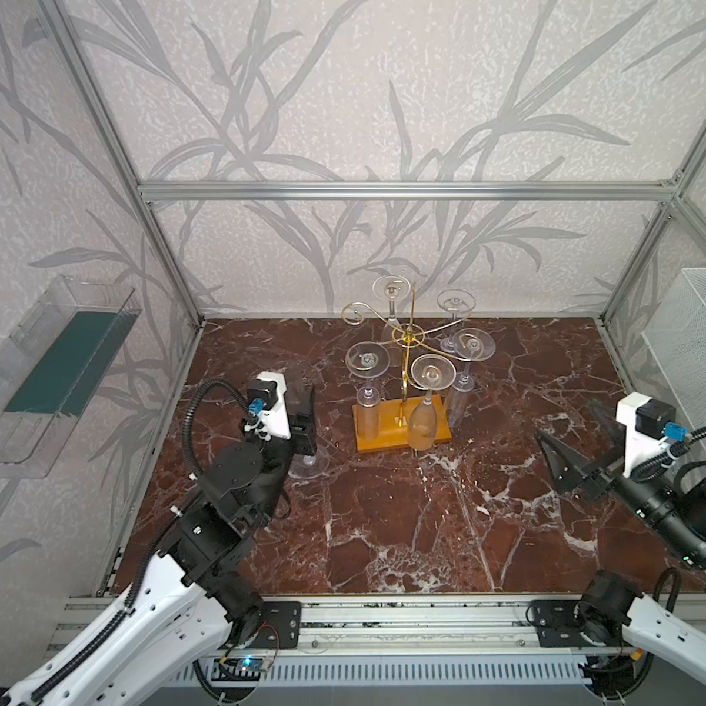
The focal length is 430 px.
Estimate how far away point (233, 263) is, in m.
1.14
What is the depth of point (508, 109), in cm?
86.3
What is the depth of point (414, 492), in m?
0.91
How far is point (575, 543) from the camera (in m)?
0.85
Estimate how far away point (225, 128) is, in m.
0.88
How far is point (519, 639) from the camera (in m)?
0.74
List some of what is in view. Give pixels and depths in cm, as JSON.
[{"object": "back centre clear wine glass", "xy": [393, 287], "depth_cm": 81.2}, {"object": "back right clear wine glass", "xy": [453, 302], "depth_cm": 80.1}, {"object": "right front clear wine glass", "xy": [471, 345], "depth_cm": 72.0}, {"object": "front amber wine glass", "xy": [432, 372], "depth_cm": 68.9}, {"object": "aluminium frame crossbar", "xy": [147, 190], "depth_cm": 95.3}, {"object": "gold wire glass rack", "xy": [408, 336], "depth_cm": 76.0}]
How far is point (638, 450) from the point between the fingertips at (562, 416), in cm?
11.2
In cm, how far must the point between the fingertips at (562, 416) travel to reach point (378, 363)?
28.4
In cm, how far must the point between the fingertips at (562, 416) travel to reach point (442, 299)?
31.9
